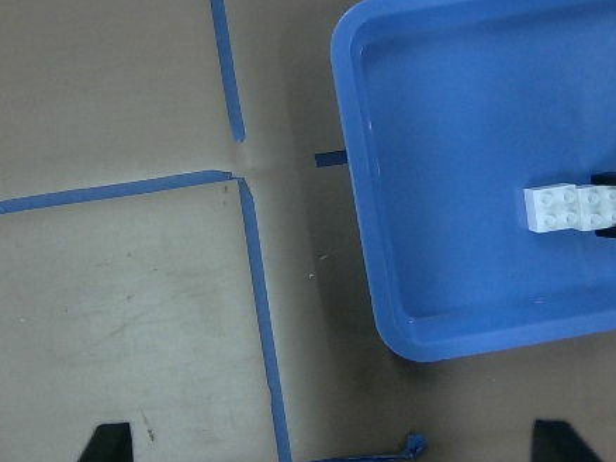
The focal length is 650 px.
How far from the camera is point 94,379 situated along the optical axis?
515mm

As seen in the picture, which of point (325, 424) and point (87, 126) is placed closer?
point (87, 126)

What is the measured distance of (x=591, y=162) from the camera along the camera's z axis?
508 millimetres

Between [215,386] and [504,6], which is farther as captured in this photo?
[215,386]

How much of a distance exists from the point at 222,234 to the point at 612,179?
11.63 inches

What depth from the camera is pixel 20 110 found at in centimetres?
48.5

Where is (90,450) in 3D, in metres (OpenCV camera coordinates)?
(-0.043, 0.044, 0.131)

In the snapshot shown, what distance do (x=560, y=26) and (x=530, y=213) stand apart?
5.64 inches

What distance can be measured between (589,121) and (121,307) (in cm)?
38.9

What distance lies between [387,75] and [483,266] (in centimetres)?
16.6

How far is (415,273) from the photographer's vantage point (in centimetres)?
51.5

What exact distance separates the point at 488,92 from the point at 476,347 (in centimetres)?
19.2

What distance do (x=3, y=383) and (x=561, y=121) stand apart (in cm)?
47.9

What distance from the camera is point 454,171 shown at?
505 mm

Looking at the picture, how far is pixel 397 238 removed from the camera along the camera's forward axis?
1.672 ft

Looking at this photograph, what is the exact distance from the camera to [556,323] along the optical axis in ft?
1.63

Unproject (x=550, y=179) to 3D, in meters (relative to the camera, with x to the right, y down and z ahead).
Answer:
(0.187, -0.040, 0.508)

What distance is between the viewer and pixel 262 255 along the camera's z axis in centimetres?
50.7

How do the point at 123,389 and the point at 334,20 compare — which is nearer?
the point at 334,20

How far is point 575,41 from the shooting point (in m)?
0.49

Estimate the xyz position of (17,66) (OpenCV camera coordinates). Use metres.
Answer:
(-0.220, -0.124, 0.481)
